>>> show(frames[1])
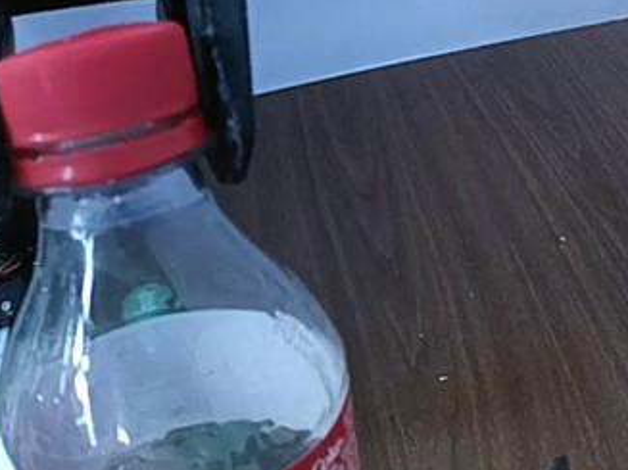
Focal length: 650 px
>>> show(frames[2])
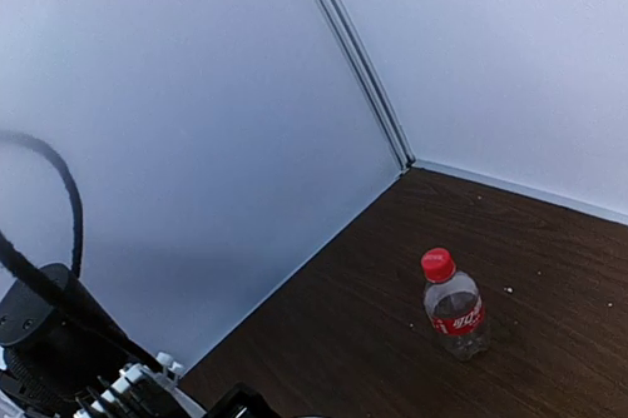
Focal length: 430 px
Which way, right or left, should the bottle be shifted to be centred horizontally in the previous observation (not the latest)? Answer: right
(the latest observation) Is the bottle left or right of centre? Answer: right
